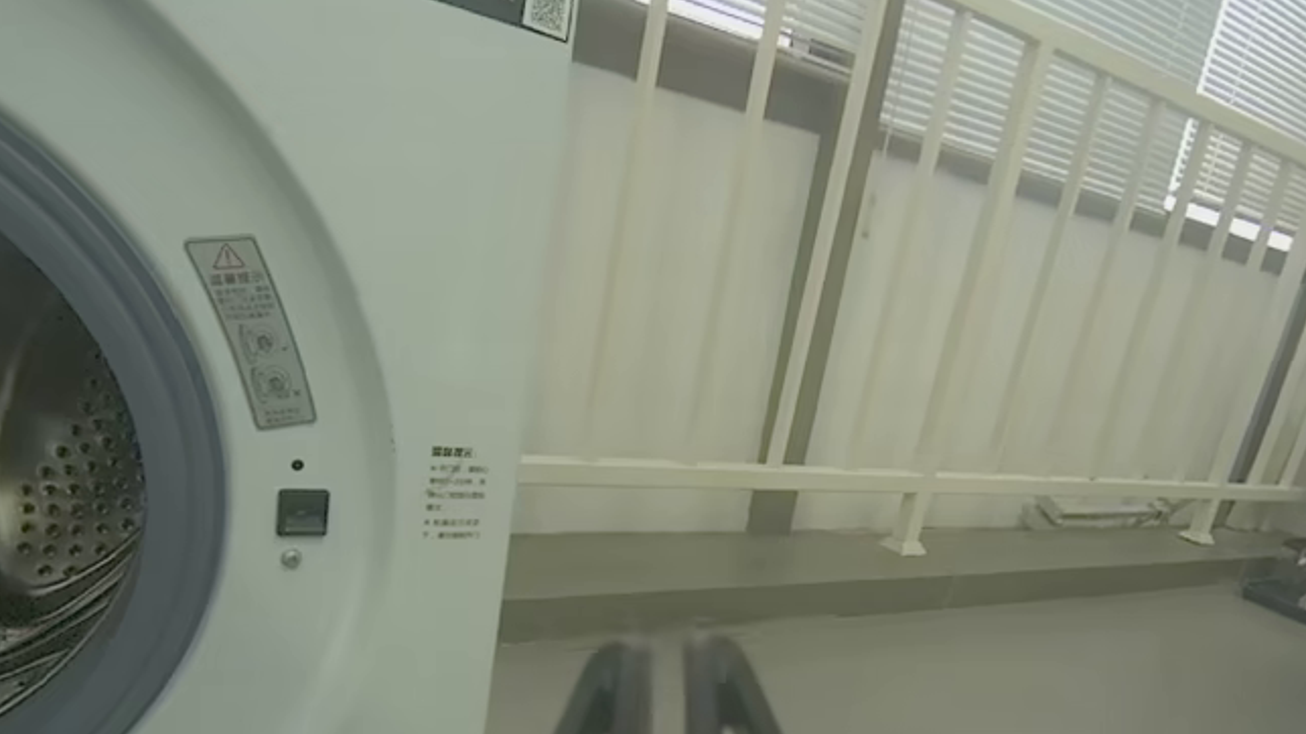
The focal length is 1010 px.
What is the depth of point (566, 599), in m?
1.39
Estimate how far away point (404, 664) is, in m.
0.46
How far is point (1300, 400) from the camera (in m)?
2.07
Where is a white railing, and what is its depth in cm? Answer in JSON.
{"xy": [1187, 382], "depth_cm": 185.5}
